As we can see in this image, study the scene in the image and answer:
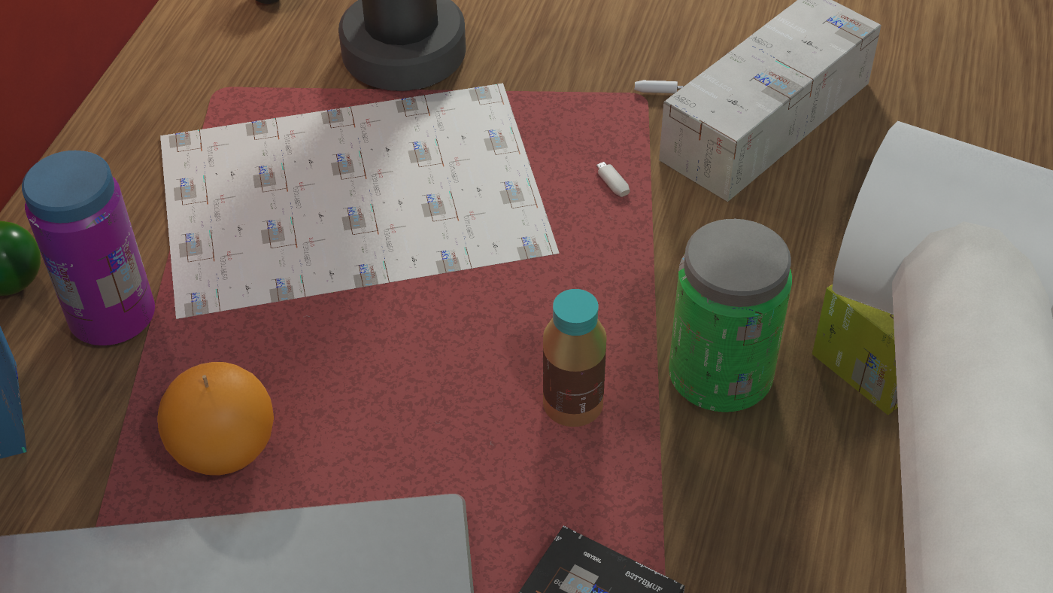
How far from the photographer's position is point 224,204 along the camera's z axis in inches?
46.17

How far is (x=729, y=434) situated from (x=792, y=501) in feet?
0.22

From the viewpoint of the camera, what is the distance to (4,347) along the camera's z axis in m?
1.03

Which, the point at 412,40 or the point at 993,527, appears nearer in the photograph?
the point at 993,527

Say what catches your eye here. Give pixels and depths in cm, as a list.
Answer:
- jar [729, 314]: 94.9 cm

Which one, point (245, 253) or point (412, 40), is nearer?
point (245, 253)

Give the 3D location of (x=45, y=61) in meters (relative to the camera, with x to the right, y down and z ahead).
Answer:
(-0.496, -0.242, 1.493)

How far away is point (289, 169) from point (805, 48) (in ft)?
1.44

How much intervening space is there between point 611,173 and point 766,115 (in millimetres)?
133

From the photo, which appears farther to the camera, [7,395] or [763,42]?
[763,42]

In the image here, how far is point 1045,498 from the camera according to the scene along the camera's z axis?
545 millimetres

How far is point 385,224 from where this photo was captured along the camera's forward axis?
115.6 cm

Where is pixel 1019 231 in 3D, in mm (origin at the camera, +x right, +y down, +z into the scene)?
(224, -30, 659)

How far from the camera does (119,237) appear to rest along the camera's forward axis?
1009 millimetres

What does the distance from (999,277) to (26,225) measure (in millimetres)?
806

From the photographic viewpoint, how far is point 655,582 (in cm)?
90.9

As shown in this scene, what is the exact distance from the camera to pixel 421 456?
3.302 ft

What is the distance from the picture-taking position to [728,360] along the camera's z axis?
0.98m
